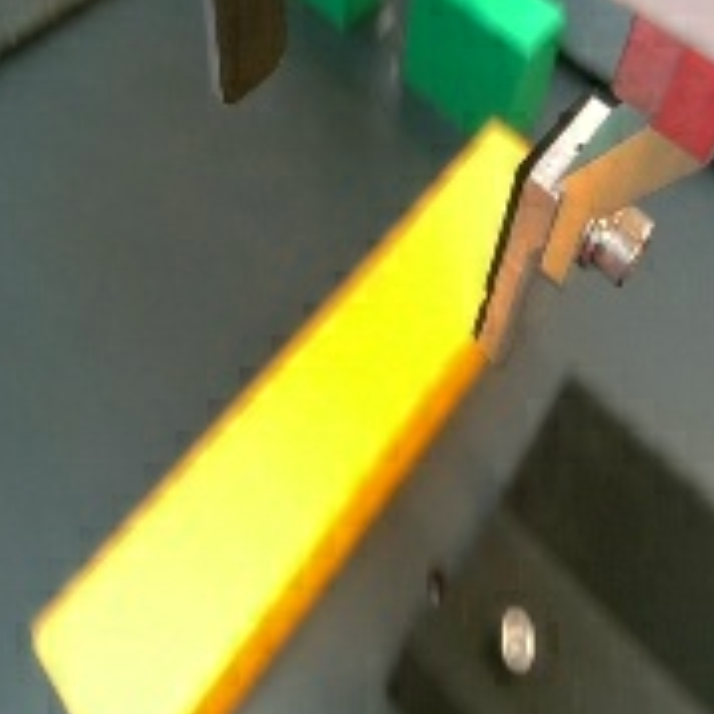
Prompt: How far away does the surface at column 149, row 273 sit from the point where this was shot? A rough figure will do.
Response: Roughly 244 millimeters.

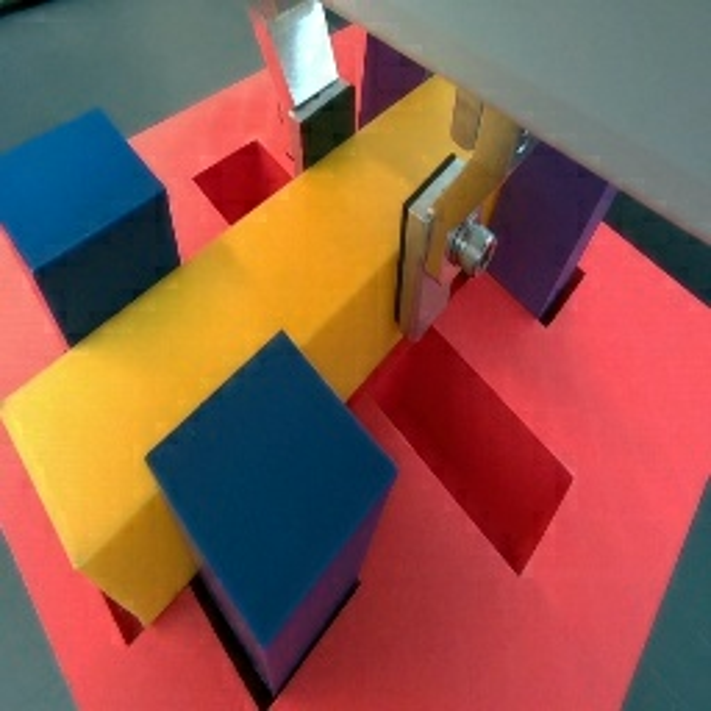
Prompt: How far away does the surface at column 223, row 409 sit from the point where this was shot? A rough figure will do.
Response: Roughly 76 millimeters.

